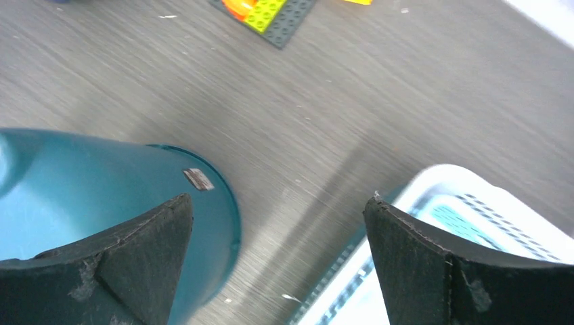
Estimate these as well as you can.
Whether the blue container located at x=82, y=182 is to the gripper's right. Nope
Along the approach axis, how far is the blue container located at x=82, y=182 ahead of the jaws? Roughly 0.9 in
